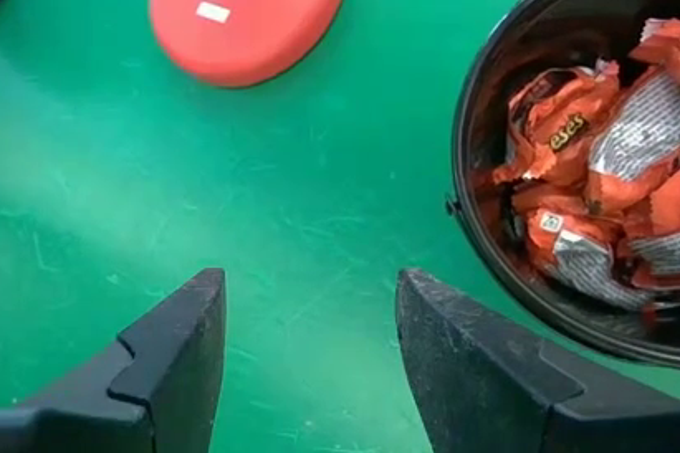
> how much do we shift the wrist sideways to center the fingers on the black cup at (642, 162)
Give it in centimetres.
Right: 15 cm
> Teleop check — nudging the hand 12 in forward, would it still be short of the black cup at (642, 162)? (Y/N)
N
